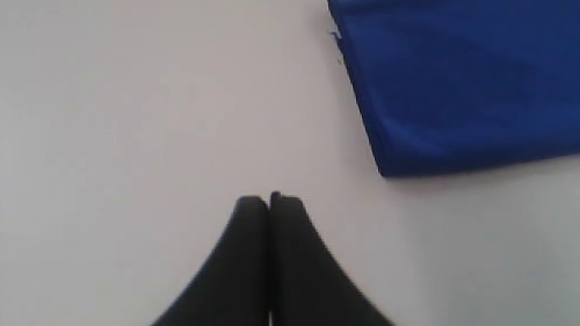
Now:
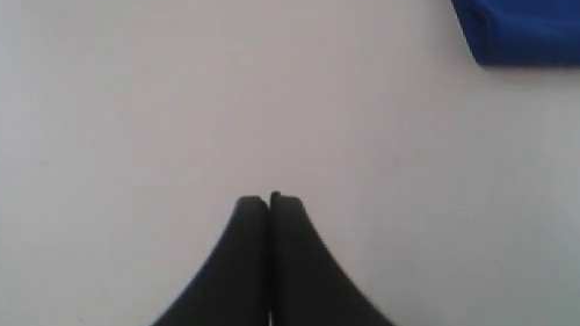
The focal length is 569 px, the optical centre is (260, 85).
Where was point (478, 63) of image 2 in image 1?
[381, 174]
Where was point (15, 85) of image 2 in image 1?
[3, 247]
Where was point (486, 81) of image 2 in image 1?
[388, 192]
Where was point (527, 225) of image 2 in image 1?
out of view
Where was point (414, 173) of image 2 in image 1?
hidden
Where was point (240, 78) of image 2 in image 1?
[192, 213]
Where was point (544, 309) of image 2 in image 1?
out of view
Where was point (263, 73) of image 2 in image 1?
[211, 206]
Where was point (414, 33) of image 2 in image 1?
[330, 146]
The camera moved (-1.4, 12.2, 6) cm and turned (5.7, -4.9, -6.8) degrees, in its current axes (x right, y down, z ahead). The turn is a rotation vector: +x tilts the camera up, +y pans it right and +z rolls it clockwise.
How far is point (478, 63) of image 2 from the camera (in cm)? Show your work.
Same point in image 1: (381, 174)
Lens distortion: small
Without the rotation = (381, 174) rotated by (-5.7, 4.9, 6.8) degrees = (421, 253)
Parallax in y = 253 - 63 = 190 px
Pixels from centre = 253 - 85 = 168 px
Depth = (focal length * move down - pixels from centre * move ahead) / parallax = (569 * 12.2 - 168 * 6) / 190 = (6941.8 - 1008) / 190 = 5933.8 / 190 = 31.2 cm
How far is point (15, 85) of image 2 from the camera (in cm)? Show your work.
Same point in image 1: (3, 247)
Lens distortion: small
Without the rotation = (3, 247) rotated by (-5.7, 4.9, 6.8) degrees = (32, 274)
Parallax in y = 274 - 85 = 189 px
Pixels from centre = 274 - 85 = 189 px
Depth = (focal length * move down - pixels from centre * move ahead) / parallax = (569 * 12.2 - 189 * 6) / 189 = (6941.8 - 1134) / 189 = 5807.8 / 189 = 30.7 cm
